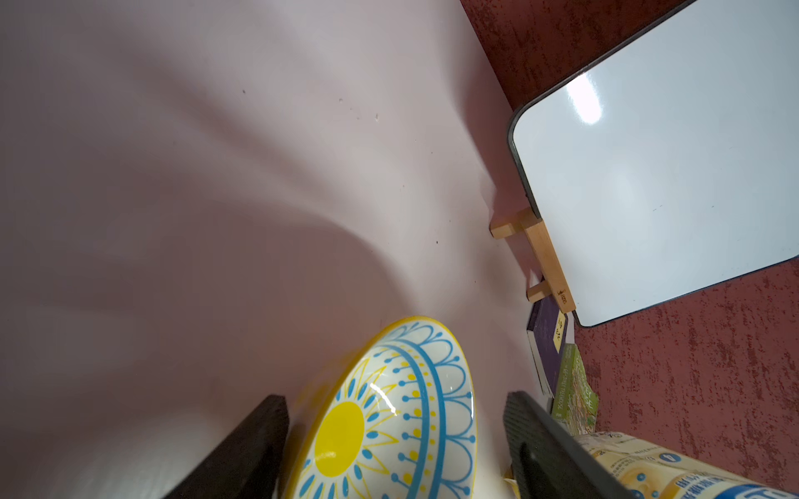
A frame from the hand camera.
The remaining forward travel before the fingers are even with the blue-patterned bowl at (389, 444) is 3.1 cm.
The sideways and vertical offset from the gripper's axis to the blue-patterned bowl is 0.4 cm to the left and 7.5 cm down.
